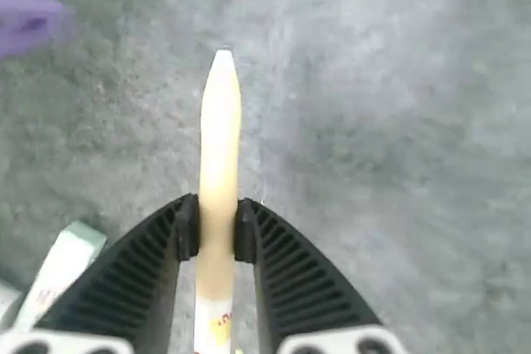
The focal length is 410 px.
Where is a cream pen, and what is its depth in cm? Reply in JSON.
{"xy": [220, 128], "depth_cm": 12.2}
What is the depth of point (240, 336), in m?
0.187
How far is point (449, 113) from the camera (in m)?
0.176
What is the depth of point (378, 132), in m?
0.177
